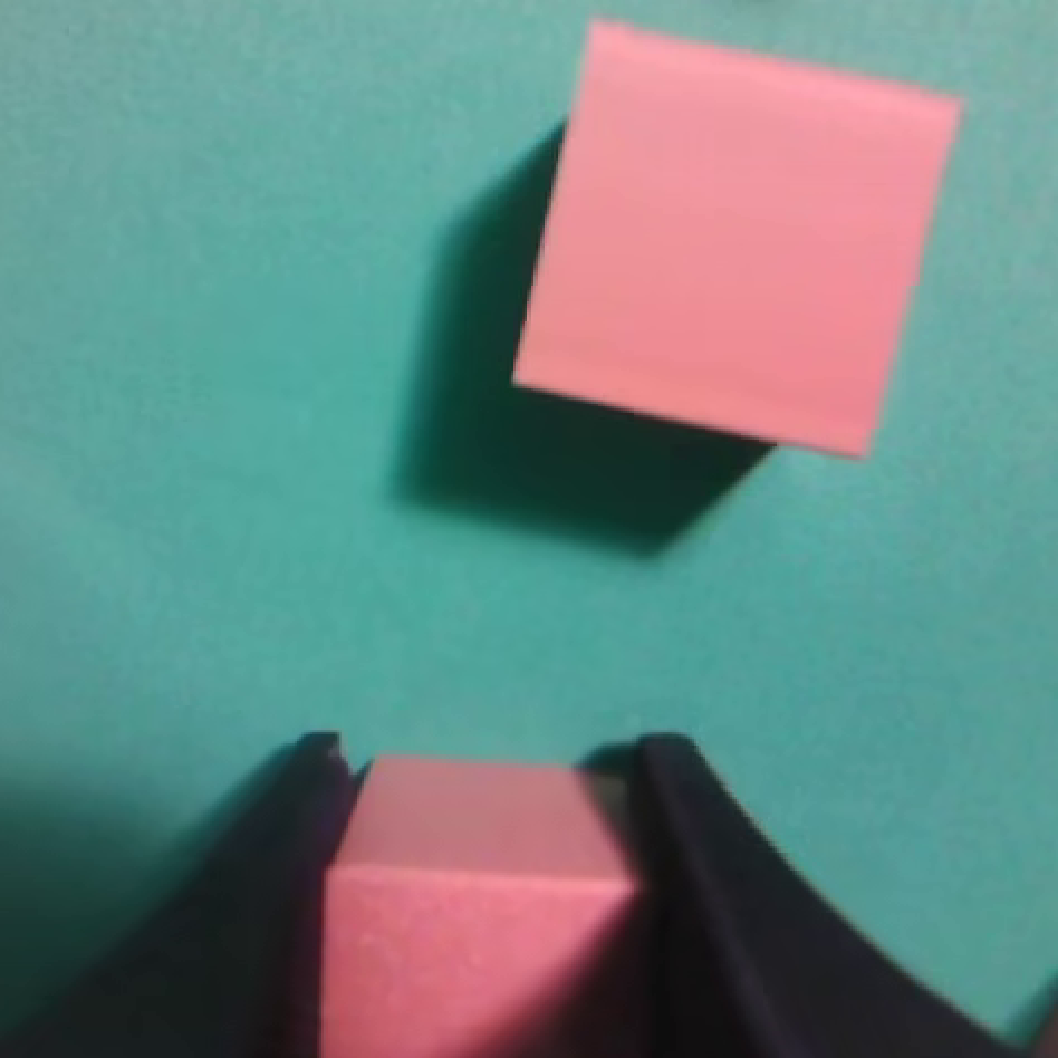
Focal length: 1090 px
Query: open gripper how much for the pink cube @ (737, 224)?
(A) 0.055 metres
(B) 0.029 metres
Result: (B)
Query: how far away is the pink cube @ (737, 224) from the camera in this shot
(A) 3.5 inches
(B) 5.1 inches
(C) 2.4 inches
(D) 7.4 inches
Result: (A)
